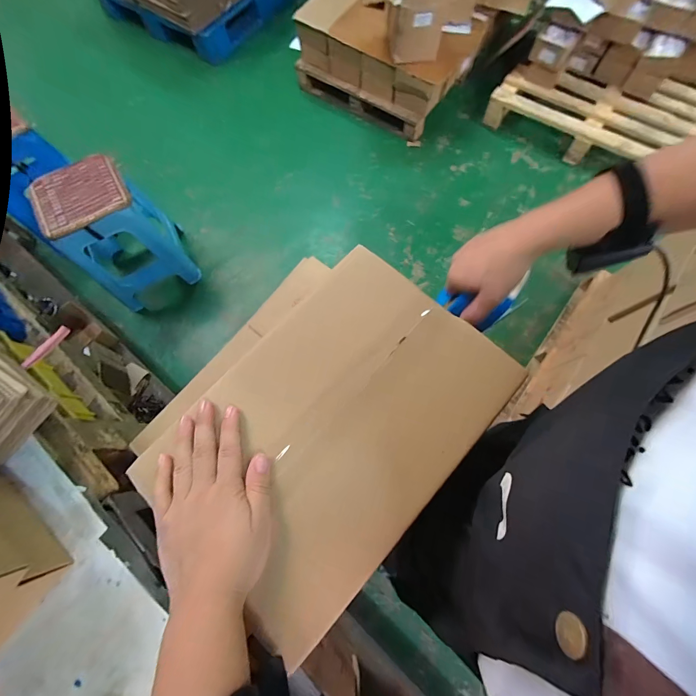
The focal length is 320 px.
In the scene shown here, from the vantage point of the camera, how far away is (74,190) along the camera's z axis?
1.086 m

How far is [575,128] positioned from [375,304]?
1.771 metres

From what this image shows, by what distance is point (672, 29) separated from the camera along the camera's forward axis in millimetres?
1320

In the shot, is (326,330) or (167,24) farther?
(167,24)

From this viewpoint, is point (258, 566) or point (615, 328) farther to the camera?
point (615, 328)

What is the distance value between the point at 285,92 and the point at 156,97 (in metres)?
0.692

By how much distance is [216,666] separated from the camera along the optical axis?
8.11 inches

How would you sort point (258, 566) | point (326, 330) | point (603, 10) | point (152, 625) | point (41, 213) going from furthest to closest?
point (603, 10) → point (41, 213) → point (152, 625) → point (326, 330) → point (258, 566)

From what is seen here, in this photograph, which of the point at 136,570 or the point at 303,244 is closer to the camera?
the point at 136,570

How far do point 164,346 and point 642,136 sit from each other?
226.7 centimetres

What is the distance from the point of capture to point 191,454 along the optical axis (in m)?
0.299

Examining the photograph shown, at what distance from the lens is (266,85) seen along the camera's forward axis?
1.648 meters

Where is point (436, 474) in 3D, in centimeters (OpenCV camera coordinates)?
(8.3, 11.8, 30.4)

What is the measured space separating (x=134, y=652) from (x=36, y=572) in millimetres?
161

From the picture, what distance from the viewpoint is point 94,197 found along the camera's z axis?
1.063 m

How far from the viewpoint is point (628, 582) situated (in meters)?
0.126

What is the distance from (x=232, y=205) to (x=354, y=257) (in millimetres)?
1354

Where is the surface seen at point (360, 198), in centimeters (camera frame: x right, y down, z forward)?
(5.8, -70.5, 153.3)

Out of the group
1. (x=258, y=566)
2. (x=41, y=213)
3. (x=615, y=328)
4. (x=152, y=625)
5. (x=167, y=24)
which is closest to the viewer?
(x=258, y=566)

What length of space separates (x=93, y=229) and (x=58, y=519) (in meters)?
0.952

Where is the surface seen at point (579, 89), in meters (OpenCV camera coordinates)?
(1.059, -1.186, 1.489)

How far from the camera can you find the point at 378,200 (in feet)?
4.984

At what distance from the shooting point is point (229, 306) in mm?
1472
